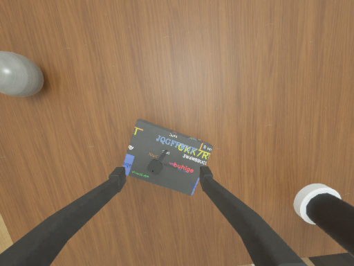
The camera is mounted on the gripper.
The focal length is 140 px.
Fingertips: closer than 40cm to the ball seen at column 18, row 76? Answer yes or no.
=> yes
